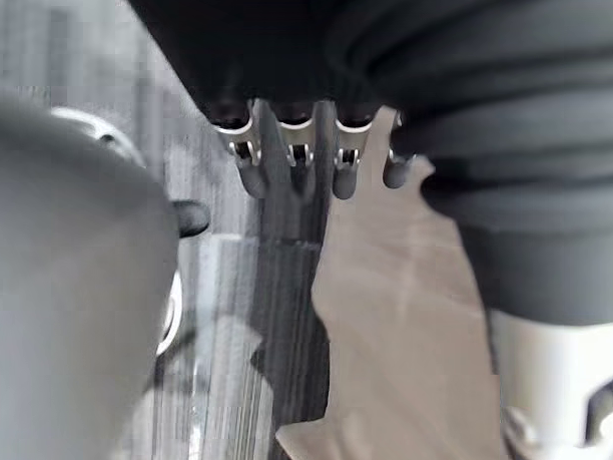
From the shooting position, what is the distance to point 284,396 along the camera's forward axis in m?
0.640

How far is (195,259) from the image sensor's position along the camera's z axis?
571 mm

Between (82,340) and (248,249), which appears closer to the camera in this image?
(82,340)

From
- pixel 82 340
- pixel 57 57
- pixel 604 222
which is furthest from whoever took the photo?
pixel 57 57

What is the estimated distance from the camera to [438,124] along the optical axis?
2.14 inches

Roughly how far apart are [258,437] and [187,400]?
175mm

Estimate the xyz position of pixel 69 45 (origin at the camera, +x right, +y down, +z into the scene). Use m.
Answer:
(-0.365, -0.284, 0.485)

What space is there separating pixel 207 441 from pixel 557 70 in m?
0.763

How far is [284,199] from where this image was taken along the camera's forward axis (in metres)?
0.607

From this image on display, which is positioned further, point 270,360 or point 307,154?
point 270,360

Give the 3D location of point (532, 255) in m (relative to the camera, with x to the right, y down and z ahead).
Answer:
(0.041, 0.005, 0.053)

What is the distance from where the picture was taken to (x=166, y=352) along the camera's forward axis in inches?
22.60

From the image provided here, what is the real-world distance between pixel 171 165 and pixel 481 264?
0.561m

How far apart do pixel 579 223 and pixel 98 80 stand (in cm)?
63.4

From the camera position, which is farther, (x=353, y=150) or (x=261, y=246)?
(x=261, y=246)

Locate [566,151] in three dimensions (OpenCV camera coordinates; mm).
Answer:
(39, -12, 44)

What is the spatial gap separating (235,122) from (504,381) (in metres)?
0.110

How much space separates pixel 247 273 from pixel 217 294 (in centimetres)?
6.9

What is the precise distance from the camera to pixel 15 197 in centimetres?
13.1

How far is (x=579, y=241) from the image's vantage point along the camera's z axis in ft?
0.160

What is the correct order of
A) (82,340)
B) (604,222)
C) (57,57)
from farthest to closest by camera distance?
(57,57) > (82,340) > (604,222)

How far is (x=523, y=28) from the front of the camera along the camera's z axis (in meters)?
0.039

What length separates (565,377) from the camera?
58mm
